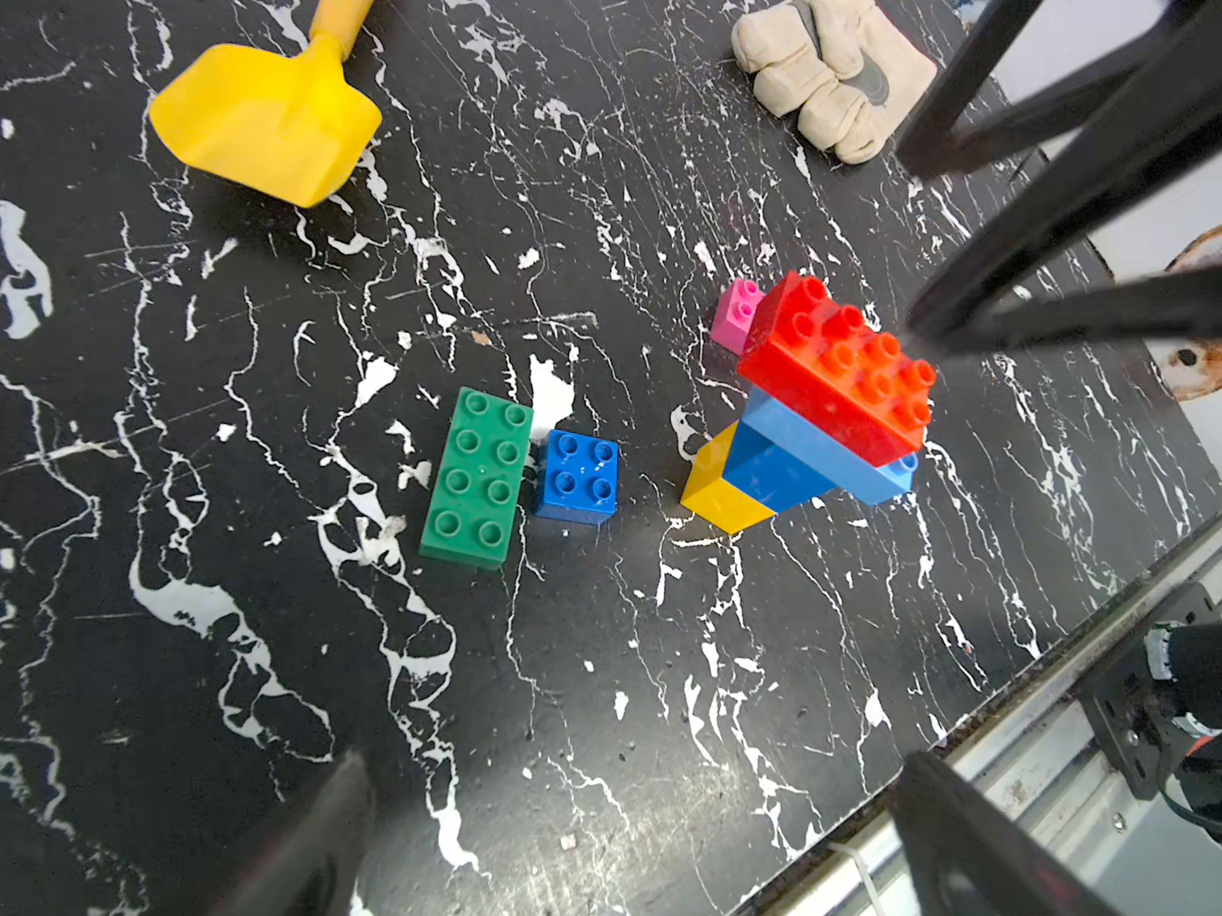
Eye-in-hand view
Input: If the robot visits the green brick at (468, 532) first and then the pink brick at (738, 306), which way does it travel between them, left or right?
Output: right
Input: Using pixel coordinates with the origin at the top-left corner, does the green brick at (468, 532) have a larger x value than the yellow brick at (711, 498)?
Output: no
Input: If you index the photo as a matrix with rows counted from the top, does the green brick at (468, 532) sit in an earlier row than the pink brick at (738, 306)?
Output: no
